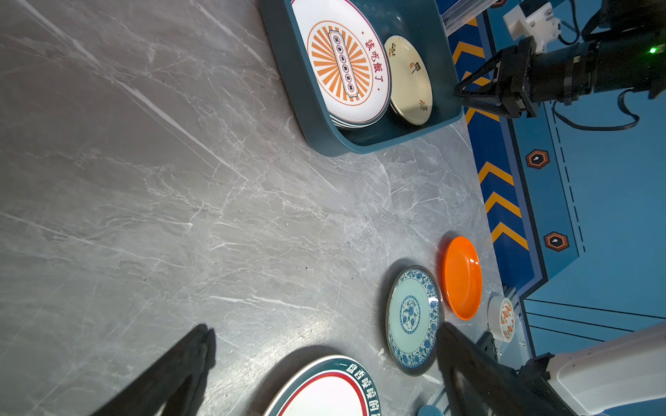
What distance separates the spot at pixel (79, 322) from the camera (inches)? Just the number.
6.7
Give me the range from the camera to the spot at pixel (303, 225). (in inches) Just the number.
11.4
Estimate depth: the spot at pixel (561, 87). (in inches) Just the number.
11.5
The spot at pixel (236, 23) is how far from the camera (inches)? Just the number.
10.7
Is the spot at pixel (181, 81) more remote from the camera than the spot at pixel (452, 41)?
no
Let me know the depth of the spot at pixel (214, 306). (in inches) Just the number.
8.8
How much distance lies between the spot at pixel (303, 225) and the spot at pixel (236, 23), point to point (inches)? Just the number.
9.3
